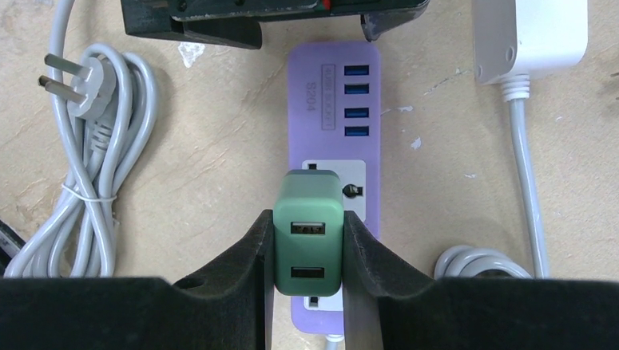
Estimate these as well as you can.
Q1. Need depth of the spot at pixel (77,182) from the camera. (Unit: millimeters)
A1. 205

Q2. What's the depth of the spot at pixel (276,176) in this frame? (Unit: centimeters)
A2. 21.8

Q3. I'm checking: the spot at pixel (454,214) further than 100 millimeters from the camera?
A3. Yes

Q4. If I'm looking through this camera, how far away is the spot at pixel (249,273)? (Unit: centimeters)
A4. 8.1

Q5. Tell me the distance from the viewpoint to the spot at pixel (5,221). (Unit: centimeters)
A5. 24.5

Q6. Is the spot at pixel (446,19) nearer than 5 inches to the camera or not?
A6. No

